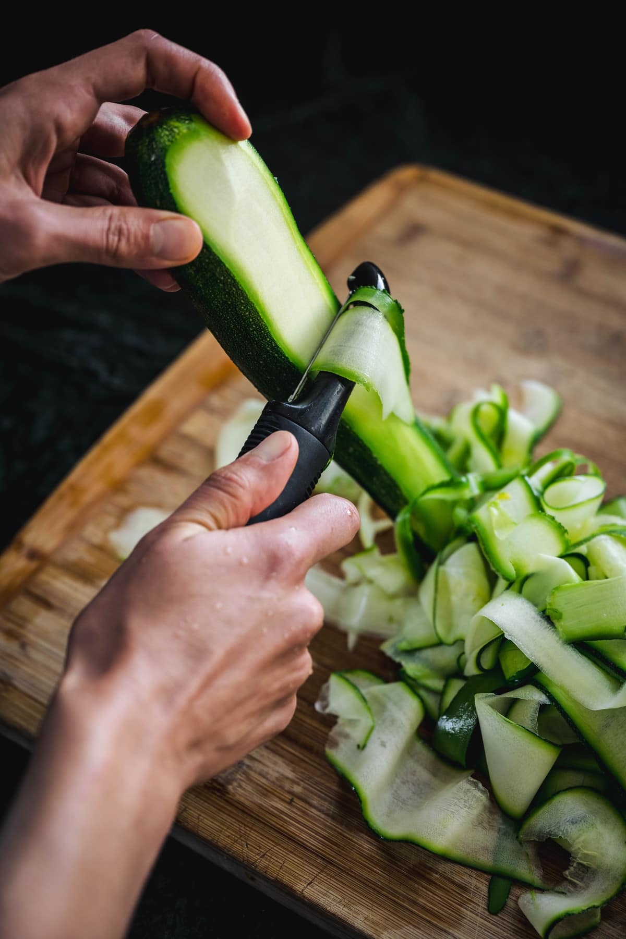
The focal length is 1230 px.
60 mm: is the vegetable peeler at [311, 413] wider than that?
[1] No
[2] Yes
1
